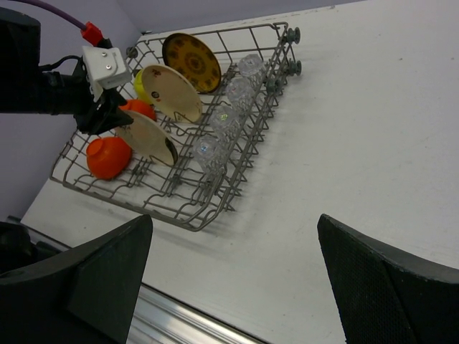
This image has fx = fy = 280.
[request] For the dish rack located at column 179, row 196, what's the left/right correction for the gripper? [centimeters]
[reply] 10.7 to the left
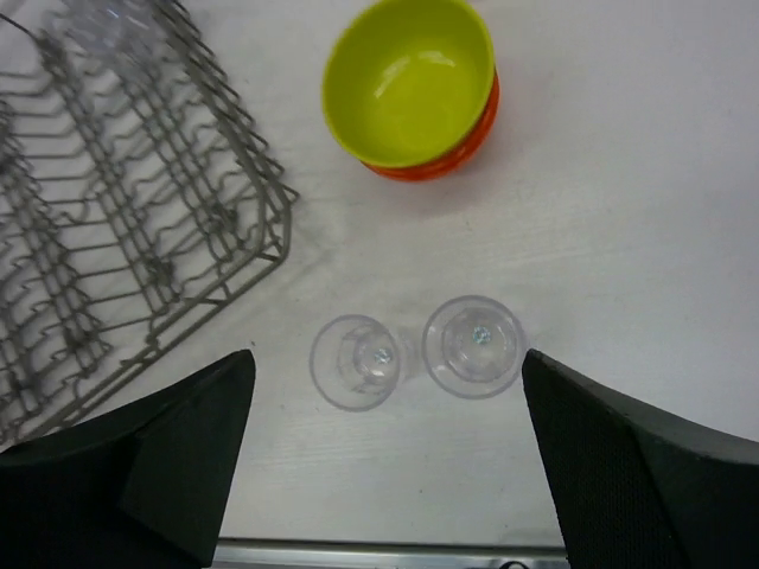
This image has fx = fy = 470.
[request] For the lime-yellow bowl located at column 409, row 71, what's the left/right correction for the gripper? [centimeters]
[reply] 1.5 to the right
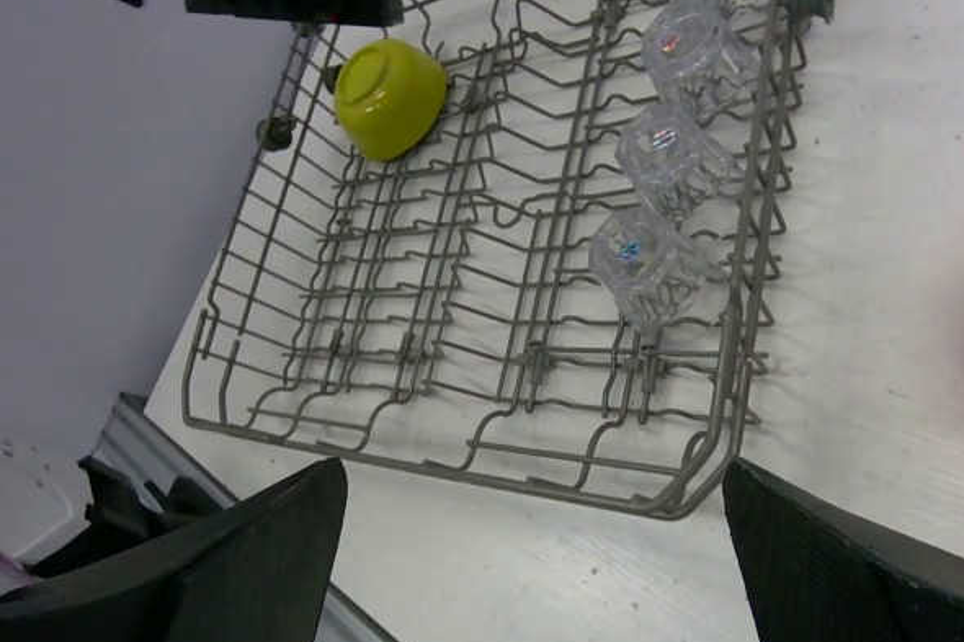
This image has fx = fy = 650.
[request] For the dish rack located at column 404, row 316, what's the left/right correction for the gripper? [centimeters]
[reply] 10.7 to the left
